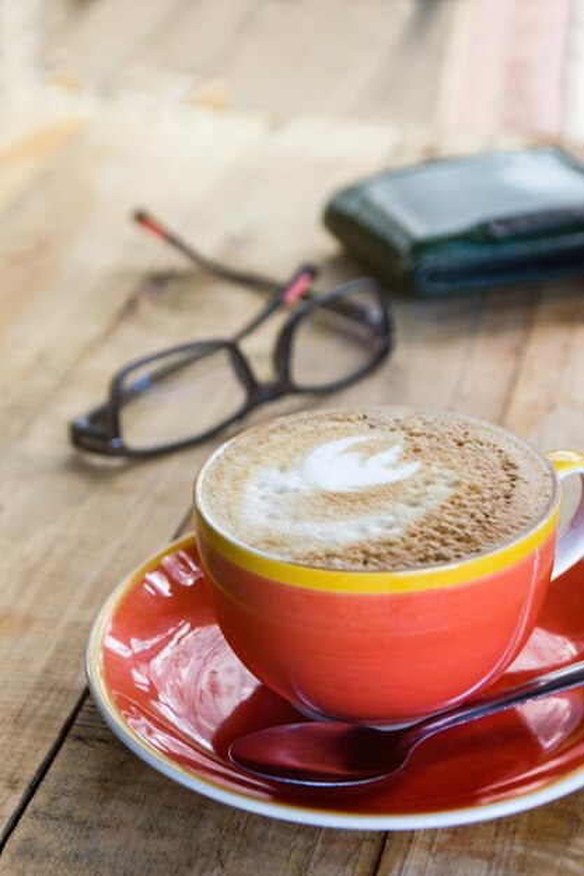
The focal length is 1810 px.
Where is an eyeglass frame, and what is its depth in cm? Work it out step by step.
Location: (258, 392)
Edges: (73, 442), (387, 302)
Span in pixels = √((387 - 73)² + (442 - 302)²) = 344 px
Real span ≈ 13.1 cm
Depth = focal length × real span / span in pixels = 1810 × 13.1 / 344 = 68.9 cm
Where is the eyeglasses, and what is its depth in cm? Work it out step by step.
Location: (227, 372)
Edges: (70, 437), (387, 302)
Span in pixels = √((387 - 70)² + (437 - 302)²) = 345 px
Real span ≈ 13.5 cm
Depth = focal length × real span / span in pixels = 1810 × 13.5 / 345 = 70.8 cm
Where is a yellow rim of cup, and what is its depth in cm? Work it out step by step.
Location: (384, 577)
Edges: (199, 538), (555, 532)
Span in pixels = √((555 - 199)² + (538 - 532)²) = 356 px
Real span ≈ 9.2 cm
Depth = focal length × real span / span in pixels = 1810 × 9.2 / 356 = 46.8 cm
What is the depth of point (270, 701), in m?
0.503
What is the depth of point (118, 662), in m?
0.506
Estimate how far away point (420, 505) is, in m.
0.488
